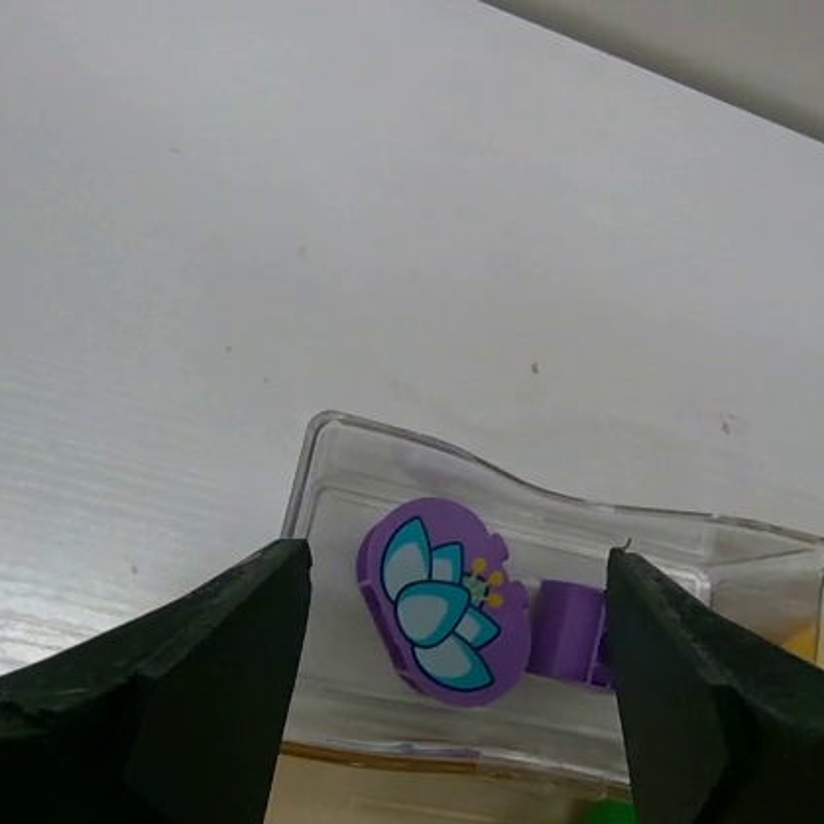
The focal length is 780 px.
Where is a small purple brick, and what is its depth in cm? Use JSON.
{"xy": [571, 634], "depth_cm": 24.7}
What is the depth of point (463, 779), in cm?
25.1
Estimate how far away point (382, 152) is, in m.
0.286
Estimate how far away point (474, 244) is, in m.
0.289
